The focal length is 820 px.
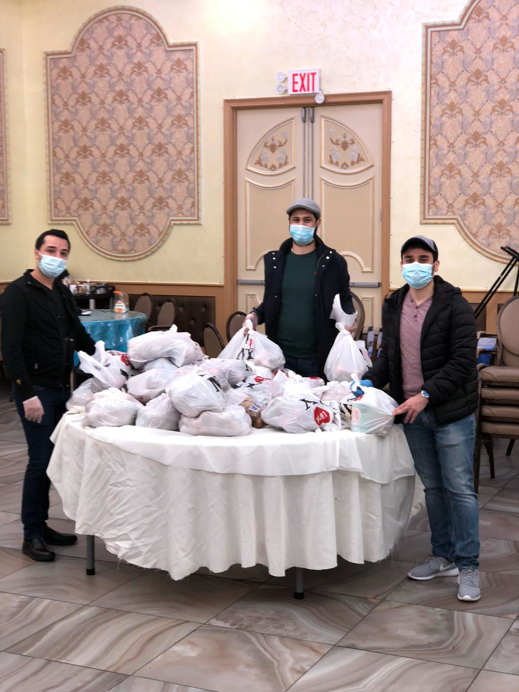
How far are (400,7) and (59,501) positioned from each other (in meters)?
4.96

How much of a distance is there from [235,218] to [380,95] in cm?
171

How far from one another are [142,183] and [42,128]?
1.26 metres

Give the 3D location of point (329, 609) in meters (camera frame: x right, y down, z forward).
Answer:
(0.25, 0.95, 2.97)

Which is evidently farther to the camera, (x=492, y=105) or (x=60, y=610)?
(x=492, y=105)

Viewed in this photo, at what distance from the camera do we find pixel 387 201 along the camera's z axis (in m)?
7.10

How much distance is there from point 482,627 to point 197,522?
1.04 m

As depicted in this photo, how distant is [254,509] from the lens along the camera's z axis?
112 inches

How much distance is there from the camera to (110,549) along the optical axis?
9.96 feet

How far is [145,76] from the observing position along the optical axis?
25.4 ft

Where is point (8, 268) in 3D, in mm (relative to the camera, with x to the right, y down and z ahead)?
(-2482, -765, 8156)

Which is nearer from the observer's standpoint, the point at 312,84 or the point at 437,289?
the point at 437,289

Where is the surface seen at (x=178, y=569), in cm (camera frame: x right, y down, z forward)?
(-28, 78, 287)

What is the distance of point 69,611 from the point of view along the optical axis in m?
2.96

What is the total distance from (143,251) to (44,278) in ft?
15.1

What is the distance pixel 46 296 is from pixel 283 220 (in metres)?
4.44

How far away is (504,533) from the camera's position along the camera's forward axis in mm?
3834

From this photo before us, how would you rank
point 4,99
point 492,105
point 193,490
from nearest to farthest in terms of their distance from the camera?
point 193,490 → point 492,105 → point 4,99

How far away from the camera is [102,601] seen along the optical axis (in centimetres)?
304

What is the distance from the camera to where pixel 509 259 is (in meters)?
6.77

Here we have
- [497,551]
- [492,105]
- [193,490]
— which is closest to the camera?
[193,490]

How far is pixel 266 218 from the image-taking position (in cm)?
762

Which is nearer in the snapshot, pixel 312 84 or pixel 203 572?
pixel 203 572
